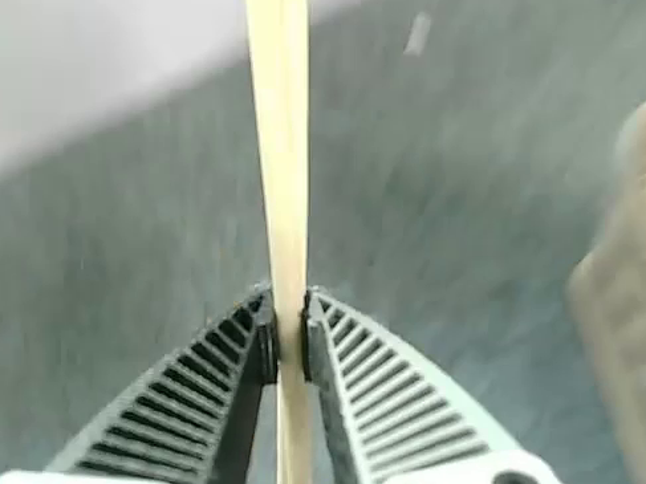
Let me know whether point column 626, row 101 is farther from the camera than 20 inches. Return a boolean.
false

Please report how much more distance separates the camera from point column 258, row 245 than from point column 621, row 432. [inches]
Looks like 3.5 inches.

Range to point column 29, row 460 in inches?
The depth is 14.3 inches.

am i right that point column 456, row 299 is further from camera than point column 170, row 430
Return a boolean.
true

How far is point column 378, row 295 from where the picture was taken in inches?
Looks like 13.1 inches.

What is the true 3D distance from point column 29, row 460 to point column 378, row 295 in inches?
Around 9.1 inches.

